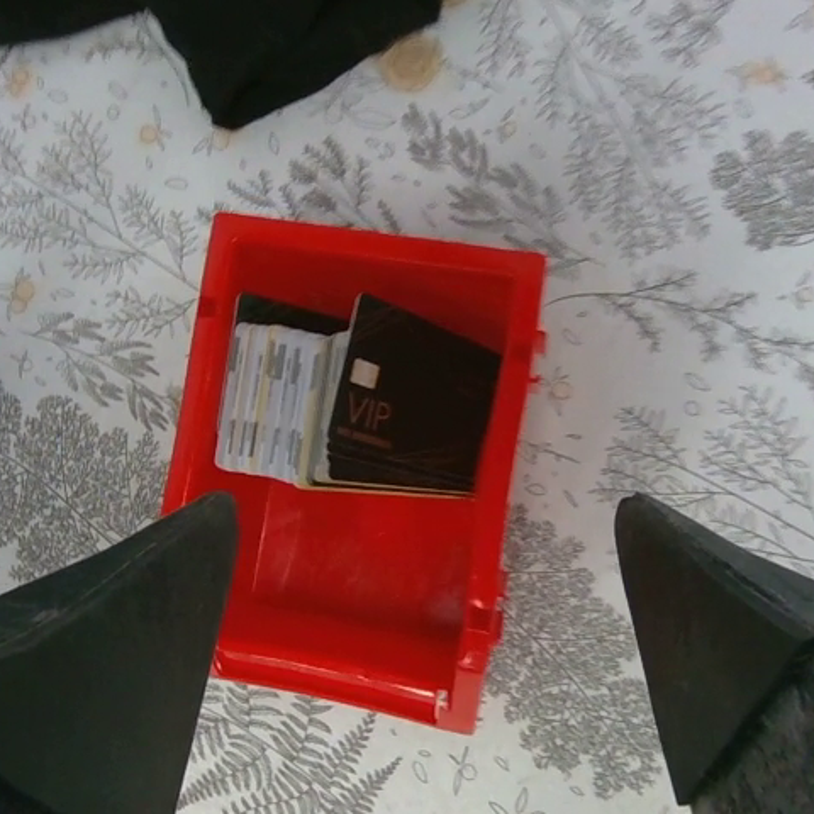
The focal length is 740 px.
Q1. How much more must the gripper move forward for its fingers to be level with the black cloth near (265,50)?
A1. 24.4 centimetres.

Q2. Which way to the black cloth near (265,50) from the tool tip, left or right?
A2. Left.

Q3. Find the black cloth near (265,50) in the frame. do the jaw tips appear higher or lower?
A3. Lower.

